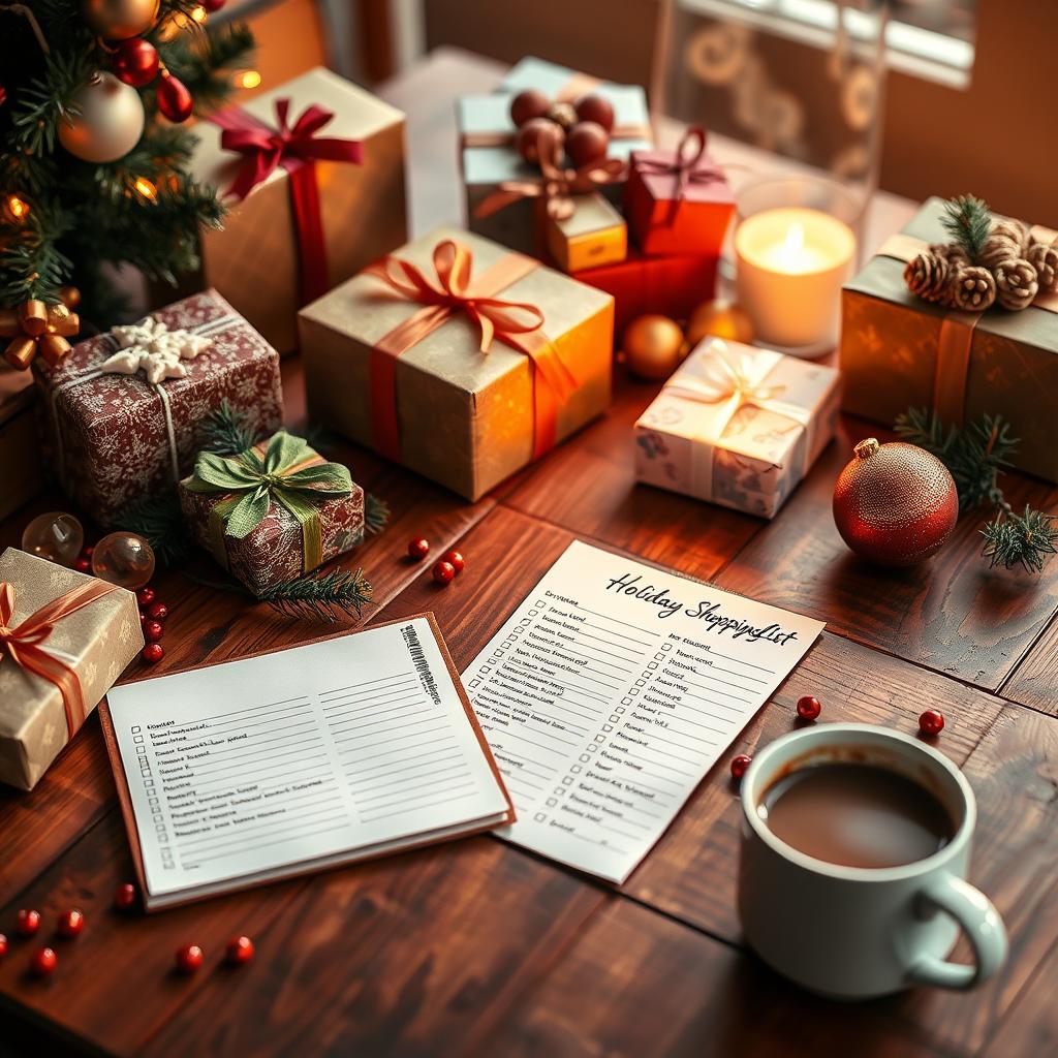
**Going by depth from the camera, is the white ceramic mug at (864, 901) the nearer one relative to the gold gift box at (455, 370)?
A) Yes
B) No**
A) Yes

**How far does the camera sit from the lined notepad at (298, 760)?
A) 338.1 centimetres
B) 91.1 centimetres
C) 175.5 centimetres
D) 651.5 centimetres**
B) 91.1 centimetres

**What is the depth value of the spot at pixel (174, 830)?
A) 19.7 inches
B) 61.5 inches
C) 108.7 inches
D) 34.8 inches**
D) 34.8 inches

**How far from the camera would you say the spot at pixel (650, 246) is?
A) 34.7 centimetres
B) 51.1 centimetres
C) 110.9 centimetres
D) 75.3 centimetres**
C) 110.9 centimetres

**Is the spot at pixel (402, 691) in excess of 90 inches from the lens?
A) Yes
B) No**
B) No

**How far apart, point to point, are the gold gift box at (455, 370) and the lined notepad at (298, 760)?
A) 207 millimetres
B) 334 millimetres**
A) 207 millimetres

